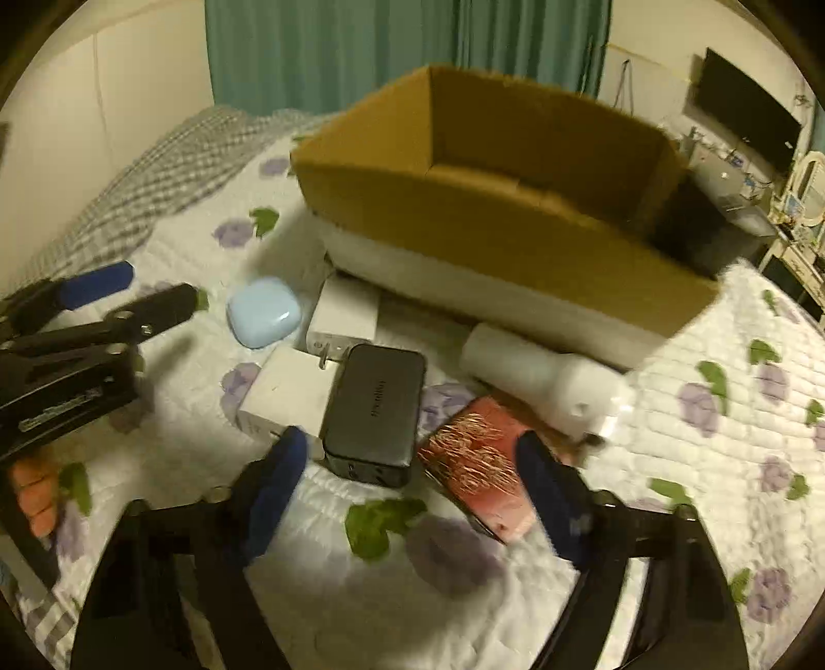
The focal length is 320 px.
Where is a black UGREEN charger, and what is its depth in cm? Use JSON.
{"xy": [367, 436], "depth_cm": 13.9}
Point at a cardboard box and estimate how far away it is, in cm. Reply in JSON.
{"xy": [505, 201], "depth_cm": 10.4}
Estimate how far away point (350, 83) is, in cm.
97.6
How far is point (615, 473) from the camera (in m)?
0.14
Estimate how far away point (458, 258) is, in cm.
13.9
